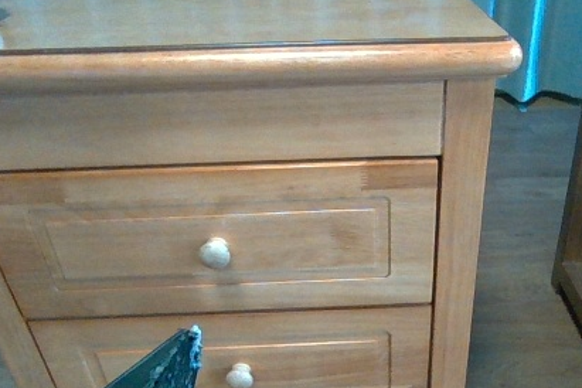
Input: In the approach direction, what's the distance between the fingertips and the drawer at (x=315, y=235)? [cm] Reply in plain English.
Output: Measured along the approach axis, the fingertips are short of the drawer at (x=315, y=235) by 32.6 centimetres.
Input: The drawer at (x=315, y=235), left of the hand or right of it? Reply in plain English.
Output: Relative to the gripper, the drawer at (x=315, y=235) is on the left.
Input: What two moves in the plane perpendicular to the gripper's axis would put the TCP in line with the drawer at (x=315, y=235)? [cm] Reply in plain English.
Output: To center the drawer at (x=315, y=235) on the tool axis, the gripper moves 6.0 centimetres to the left and 18.0 centimetres down.
